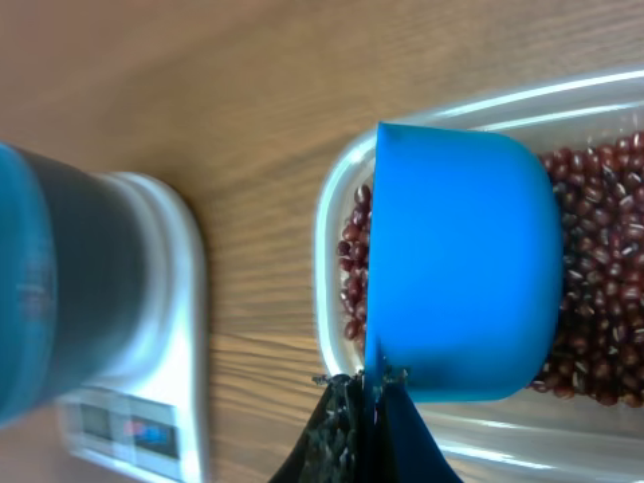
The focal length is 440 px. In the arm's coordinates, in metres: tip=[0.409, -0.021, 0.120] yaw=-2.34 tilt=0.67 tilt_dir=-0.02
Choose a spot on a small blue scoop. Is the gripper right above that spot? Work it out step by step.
Small blue scoop: at (432, 301)
Where the gripper would land: (506, 325)
Gap right in the picture: about 0.010 m (measured in the arm's xy plane; from this camera angle, the point appears left of the landing spot)
Gap up in the picture: about 0.021 m
Picture right, in the arm's axes = (cos(yaw), sin(yaw)) = (cos(-2.34), sin(-2.34)) = (-0.696, -0.718)
Picture up, in the arm's axes = (-sin(yaw), cos(yaw)) = (0.718, -0.696)
Move = gap right * picture right + gap up * picture up = 0.010 * (-0.696, -0.718) + 0.021 * (0.718, -0.696) = (0.008, -0.022) m
Goal = tip + move = (0.409, -0.021) + (0.008, -0.022) = (0.417, -0.043) m
Distance to move = sqrt(0.008^2 + (-0.022)^2) = 0.023 m
Lined up (within 0.02 m)? 0.023 >= 0.02, so no
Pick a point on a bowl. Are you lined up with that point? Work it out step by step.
Bowl: at (544, 438)
Where the gripper would land: (506, 325)
Gap right in the picture: about 0.016 m
Gap up in the picture: about -0.050 m
Picture right, in the arm's axes = (cos(yaw), sin(yaw)) = (cos(-2.34), sin(-2.34)) = (-0.696, -0.718)
Picture up, in the arm's axes = (-sin(yaw), cos(yaw)) = (0.718, -0.696)
Move = gap right * picture right + gap up * picture up = 0.016 * (-0.696, -0.718) + (-0.050) * (0.718, -0.696) = (-0.047, 0.023) m
Goal = tip + move = (0.409, -0.021) + (-0.047, 0.023) = (0.362, 0.002) m
Distance to move = sqrt((-0.047)^2 + 0.023^2) = 0.052 m
Lined up (within 0.02 m)? 0.052 >= 0.02, so no
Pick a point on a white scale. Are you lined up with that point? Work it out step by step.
White scale: at (134, 421)
Where the gripper would land: (506, 325)
Gap right in the picture: about -0.262 m
Gap up in the picture: about -0.088 m
Picture right, in the arm's axes = (cos(yaw), sin(yaw)) = (cos(-2.34), sin(-2.34)) = (-0.696, -0.718)
Picture up, in the arm's axes = (-sin(yaw), cos(yaw)) = (0.718, -0.696)
Move = gap right * picture right + gap up * picture up = -0.262 * (-0.696, -0.718) + (-0.088) * (0.718, -0.696) = (0.119, 0.249) m
Goal = tip + move = (0.409, -0.021) + (0.119, 0.249) = (0.528, 0.228) m
Distance to move = sqrt(0.119^2 + 0.249^2) = 0.276 m
Lined up (within 0.02 m)? 0.276 >= 0.02, so no
